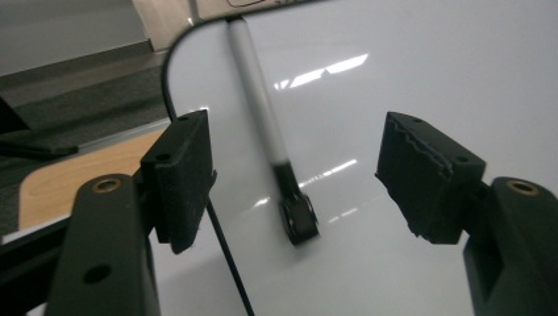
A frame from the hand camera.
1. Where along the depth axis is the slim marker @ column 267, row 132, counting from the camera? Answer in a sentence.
It's 146 millimetres away.
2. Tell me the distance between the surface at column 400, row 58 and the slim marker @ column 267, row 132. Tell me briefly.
Around 98 millimetres, point to point.
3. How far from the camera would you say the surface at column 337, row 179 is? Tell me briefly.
Looks like 166 millimetres.
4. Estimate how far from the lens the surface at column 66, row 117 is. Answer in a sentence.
I'd say 1194 millimetres.
